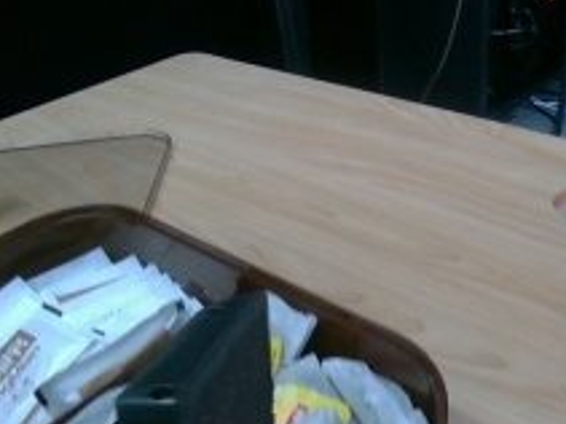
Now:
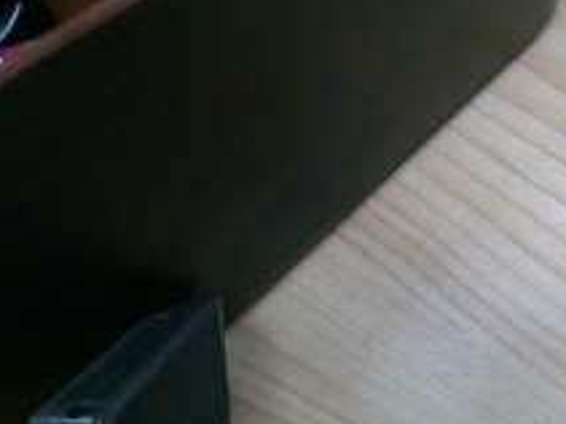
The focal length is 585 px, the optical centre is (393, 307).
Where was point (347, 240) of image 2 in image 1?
out of view
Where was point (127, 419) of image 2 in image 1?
on the gripper
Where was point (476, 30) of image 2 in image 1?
out of view
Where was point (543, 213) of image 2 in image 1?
out of view
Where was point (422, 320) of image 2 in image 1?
out of view
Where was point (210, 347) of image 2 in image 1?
on the gripper
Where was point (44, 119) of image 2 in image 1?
on the gripper
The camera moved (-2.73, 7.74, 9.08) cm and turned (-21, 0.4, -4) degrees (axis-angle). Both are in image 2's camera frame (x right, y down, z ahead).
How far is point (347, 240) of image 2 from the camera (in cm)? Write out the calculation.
Same point in image 1: out of view, so can't triangulate
Estimated depth ~ 12.0 cm
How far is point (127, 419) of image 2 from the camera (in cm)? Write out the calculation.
Same point in image 1: it moves with the camera, so can't triangulate
Estimated depth ~ 5.9 cm
